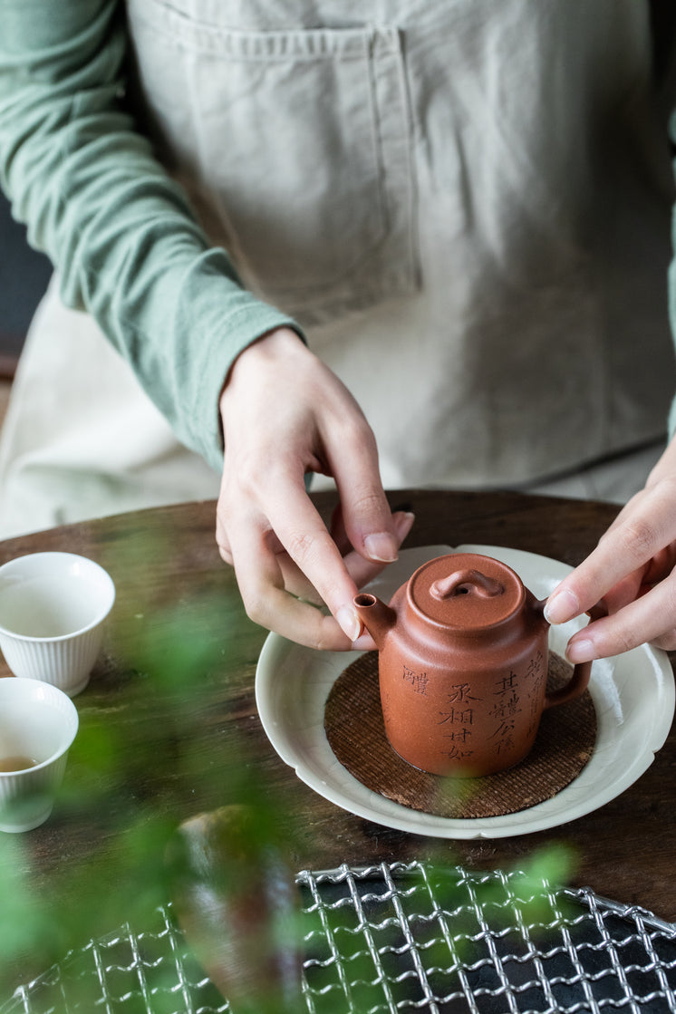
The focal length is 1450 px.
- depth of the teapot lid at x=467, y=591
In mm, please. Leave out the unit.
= 616
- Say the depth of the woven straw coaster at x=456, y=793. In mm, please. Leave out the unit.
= 624
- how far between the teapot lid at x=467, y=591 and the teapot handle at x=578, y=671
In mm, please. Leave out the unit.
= 65
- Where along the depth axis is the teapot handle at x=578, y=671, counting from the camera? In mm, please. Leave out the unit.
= 636
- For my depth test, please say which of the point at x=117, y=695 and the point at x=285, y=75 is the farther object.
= point at x=285, y=75
